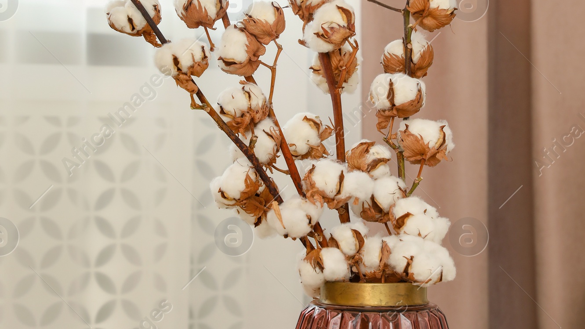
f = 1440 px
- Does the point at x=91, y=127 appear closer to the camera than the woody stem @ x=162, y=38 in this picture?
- no
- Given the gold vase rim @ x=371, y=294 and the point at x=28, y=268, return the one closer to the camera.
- That would be the gold vase rim @ x=371, y=294.
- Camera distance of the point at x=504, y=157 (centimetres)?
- Estimated at 265.8 cm.
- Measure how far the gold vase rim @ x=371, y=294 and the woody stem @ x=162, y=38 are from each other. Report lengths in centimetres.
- approx 33.6 cm
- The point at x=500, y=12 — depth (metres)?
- It's 2.655 m away.
